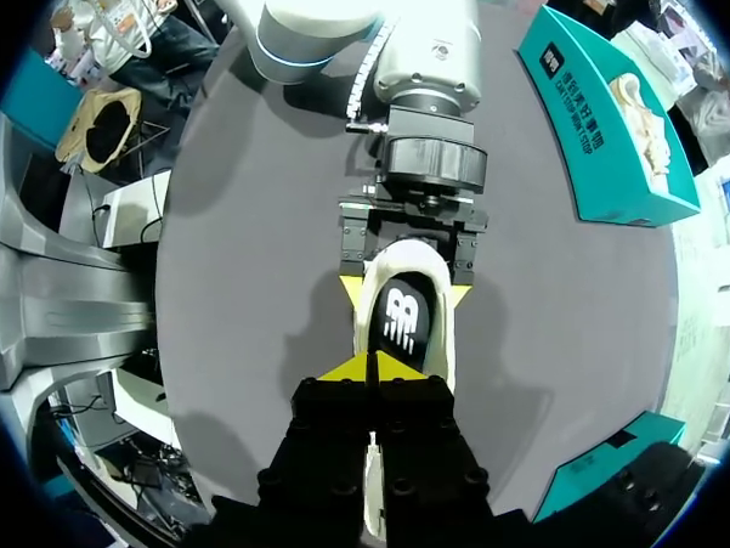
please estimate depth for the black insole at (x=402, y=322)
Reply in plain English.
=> The distance from the camera to the black insole at (x=402, y=322) is 9.1 in.
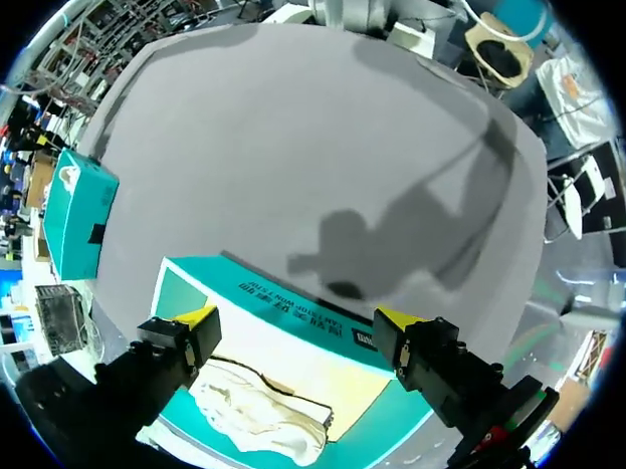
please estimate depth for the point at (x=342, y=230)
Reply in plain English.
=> The distance from the camera to the point at (x=342, y=230) is 12.7 in.
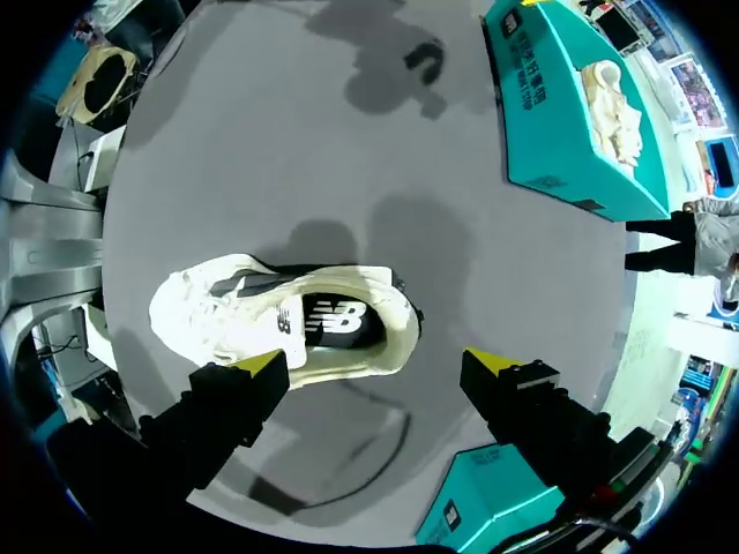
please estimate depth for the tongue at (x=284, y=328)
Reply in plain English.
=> The distance from the camera to the tongue at (x=284, y=328) is 6.7 in.
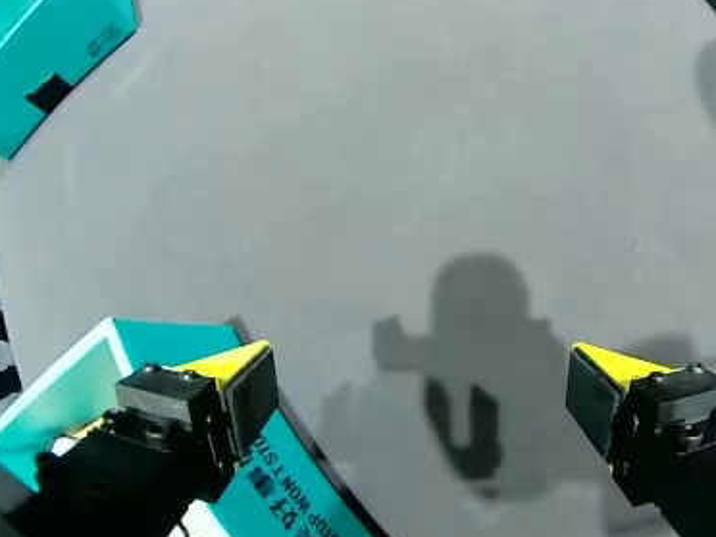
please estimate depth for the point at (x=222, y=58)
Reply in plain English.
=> The distance from the camera to the point at (x=222, y=58) is 14.5 in.
